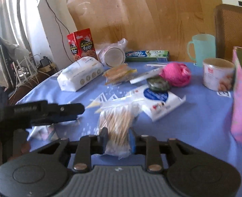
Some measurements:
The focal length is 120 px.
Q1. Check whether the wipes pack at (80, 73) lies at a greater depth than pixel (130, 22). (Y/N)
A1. N

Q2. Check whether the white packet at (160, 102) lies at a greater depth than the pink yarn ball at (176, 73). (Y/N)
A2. N

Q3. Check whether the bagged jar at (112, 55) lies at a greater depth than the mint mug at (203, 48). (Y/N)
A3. Y

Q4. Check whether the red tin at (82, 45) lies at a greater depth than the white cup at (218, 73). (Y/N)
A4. Y

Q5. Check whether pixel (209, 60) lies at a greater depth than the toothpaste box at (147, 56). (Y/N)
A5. N

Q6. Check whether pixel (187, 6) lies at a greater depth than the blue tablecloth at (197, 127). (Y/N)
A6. Y

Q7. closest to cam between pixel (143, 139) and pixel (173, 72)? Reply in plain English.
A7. Depth-wise, of pixel (143, 139) and pixel (173, 72), the nearer is pixel (143, 139).

